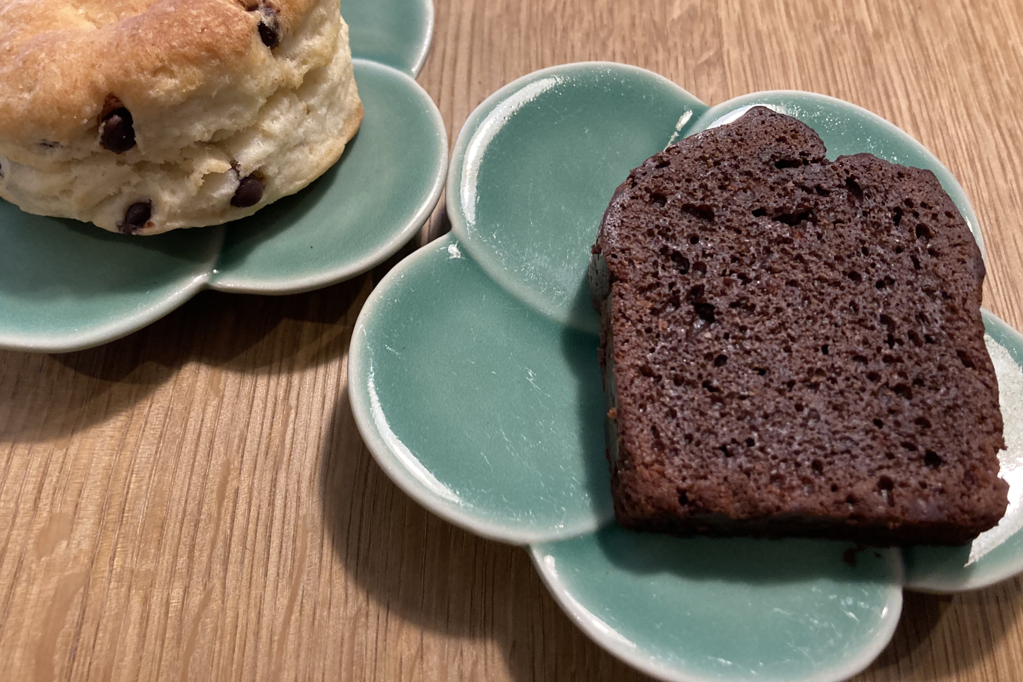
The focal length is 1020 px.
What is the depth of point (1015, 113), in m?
0.231
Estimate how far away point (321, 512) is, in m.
0.176
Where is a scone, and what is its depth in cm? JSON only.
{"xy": [149, 51], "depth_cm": 16.1}
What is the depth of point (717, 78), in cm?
23.7
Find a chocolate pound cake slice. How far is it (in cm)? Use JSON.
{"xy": [794, 346], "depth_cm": 16.7}
